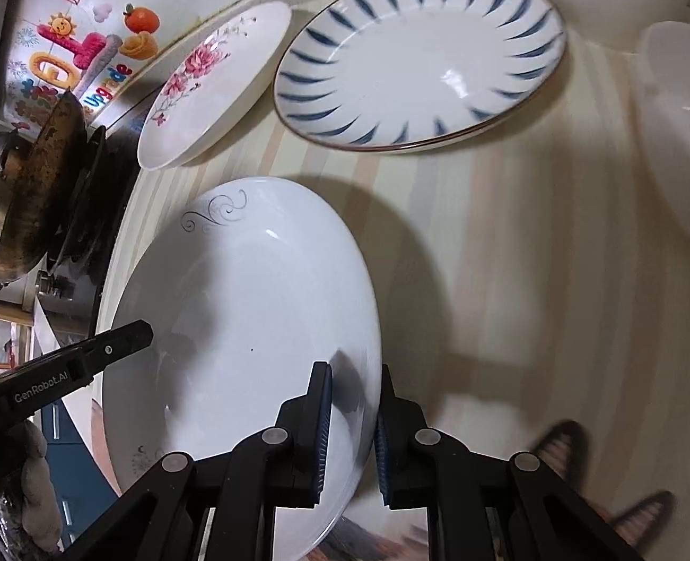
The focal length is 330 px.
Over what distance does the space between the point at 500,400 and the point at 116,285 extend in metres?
0.366

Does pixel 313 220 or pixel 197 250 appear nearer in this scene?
pixel 313 220

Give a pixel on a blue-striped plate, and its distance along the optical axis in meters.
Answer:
[419,61], 0.168 meters

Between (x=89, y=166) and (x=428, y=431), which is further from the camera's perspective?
(x=89, y=166)

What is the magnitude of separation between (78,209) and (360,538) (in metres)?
0.449

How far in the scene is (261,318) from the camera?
16.4 centimetres

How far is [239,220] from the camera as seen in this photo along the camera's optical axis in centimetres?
17.3

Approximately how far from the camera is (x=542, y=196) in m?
0.121

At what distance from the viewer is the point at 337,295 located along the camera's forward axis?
0.424 feet

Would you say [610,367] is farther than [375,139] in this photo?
No

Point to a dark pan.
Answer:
(43, 183)

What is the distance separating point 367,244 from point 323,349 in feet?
0.178

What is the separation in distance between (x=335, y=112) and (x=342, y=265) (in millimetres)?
115

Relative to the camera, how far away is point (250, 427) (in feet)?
0.495

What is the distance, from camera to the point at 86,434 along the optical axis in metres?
0.299

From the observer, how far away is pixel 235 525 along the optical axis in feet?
0.151

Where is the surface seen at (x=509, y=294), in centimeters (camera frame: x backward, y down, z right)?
(-12.1, 0.5, 6.7)

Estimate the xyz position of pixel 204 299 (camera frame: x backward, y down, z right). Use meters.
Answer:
(-0.185, 0.011, -0.085)

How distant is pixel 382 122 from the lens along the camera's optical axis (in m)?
0.168

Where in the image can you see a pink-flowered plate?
(215, 83)
